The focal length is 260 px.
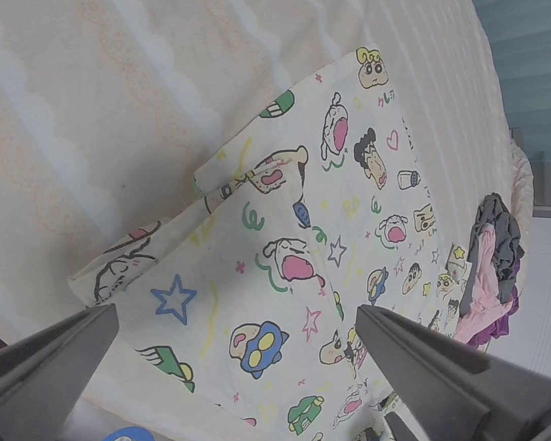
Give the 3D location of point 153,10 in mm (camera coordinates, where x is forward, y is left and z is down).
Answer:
(116, 70, -124)

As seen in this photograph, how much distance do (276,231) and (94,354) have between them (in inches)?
5.02

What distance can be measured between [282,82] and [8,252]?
0.202m

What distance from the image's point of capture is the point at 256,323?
17.2cm

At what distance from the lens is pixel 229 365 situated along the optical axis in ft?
0.536

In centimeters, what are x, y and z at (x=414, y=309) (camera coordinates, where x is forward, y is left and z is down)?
(36.5, -20.4, 13.2)

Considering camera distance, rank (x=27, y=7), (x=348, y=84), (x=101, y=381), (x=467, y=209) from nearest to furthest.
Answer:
(x=27, y=7)
(x=101, y=381)
(x=348, y=84)
(x=467, y=209)

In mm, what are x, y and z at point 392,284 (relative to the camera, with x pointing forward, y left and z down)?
(312, -142, 79)

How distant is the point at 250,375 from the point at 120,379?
8.9cm

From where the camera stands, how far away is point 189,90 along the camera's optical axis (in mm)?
138

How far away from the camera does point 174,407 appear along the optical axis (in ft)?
0.525

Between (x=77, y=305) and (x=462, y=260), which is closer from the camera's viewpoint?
(x=77, y=305)

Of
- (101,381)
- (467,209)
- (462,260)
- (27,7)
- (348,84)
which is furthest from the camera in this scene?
(467,209)

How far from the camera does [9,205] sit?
0.088 metres

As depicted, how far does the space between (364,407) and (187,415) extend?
232 mm

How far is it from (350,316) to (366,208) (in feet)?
0.348

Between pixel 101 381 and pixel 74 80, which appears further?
pixel 101 381

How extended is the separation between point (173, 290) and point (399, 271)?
0.280 m

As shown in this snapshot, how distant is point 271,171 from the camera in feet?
0.541

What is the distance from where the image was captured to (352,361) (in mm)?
244

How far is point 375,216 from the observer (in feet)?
0.878

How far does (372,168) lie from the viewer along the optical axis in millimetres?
257

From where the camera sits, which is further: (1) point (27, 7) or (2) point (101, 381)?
(2) point (101, 381)
